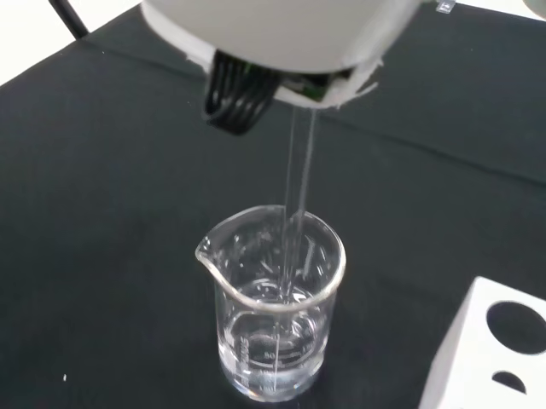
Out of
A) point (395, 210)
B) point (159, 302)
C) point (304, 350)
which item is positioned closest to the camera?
point (304, 350)

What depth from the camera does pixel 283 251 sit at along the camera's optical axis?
0.967 feet

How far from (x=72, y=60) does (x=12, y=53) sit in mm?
64

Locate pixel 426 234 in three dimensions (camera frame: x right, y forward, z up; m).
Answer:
(0.116, 0.401, -0.023)

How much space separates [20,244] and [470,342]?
1.008ft

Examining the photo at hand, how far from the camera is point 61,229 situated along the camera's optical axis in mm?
390

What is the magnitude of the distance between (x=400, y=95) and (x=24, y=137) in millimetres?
364

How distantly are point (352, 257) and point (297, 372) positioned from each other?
120 mm

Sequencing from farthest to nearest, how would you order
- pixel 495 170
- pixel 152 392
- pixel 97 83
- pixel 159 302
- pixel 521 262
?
pixel 97 83, pixel 495 170, pixel 521 262, pixel 159 302, pixel 152 392

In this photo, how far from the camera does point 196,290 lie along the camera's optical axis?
355 mm

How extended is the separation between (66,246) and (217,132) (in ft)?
0.57

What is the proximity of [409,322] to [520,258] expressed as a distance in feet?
0.36

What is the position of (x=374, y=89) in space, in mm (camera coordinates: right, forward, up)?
(104, 548, 122)

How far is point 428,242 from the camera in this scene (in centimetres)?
39.5

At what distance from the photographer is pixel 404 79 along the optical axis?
0.56 m

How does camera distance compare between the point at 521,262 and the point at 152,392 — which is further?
the point at 521,262

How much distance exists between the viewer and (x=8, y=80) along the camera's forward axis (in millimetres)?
532

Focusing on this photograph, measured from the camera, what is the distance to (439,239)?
39.9 centimetres

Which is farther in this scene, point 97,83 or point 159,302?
point 97,83

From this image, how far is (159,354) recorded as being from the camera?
320mm

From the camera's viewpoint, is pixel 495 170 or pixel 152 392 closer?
pixel 152 392

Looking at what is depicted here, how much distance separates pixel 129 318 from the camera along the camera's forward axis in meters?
0.34

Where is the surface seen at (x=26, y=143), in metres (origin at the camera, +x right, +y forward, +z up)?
(-0.218, 0.461, 0.054)
